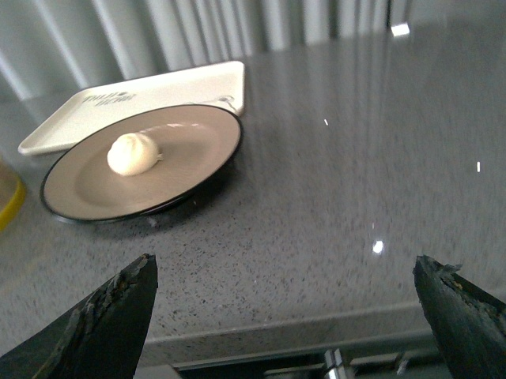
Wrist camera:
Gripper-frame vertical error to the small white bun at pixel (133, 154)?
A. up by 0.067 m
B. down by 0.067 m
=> B
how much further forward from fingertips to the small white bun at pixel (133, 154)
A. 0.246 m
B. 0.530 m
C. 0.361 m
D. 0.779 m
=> A
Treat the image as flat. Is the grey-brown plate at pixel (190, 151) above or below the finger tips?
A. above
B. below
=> A
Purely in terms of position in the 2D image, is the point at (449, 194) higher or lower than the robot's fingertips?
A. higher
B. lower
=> A
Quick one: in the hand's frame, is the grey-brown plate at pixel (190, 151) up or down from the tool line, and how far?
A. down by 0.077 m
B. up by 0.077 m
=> A
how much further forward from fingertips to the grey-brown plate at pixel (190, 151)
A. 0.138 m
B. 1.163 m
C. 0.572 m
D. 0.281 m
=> D
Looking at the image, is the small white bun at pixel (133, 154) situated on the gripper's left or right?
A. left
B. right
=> A
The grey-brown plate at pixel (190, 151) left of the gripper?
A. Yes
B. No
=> A
